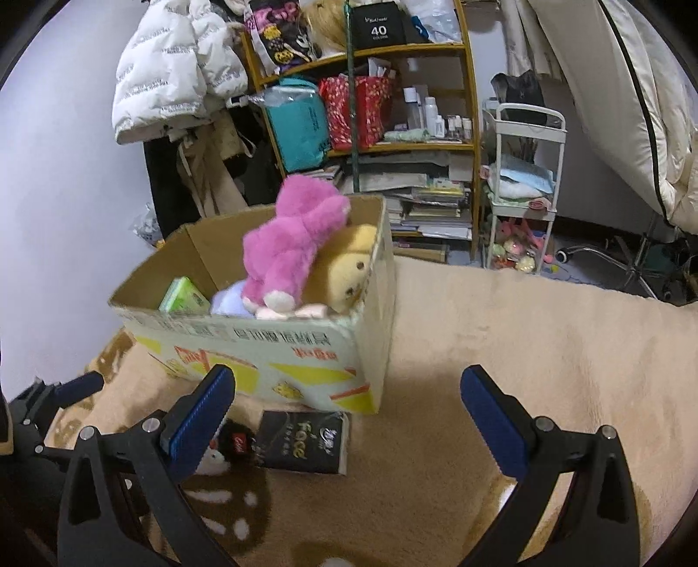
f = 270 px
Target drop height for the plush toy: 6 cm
Distance from the yellow plush at column 345, row 271 to the toy at column 218, row 456? A rough figure will do. Answer: 18 centimetres
Say the depth of the shelf at column 414, row 148. A rough figure will do. Answer: 73 centimetres
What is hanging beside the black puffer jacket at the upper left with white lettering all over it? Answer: The puffer jacket is white, with dark lettering.
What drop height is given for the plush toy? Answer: 6 cm
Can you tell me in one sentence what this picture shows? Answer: A gripper's two blue-padded jaws reach over a beige blanket with a cardboard box of plush toys on it, in a cluttered room with shelves and a white trolley behind.
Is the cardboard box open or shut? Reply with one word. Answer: Open
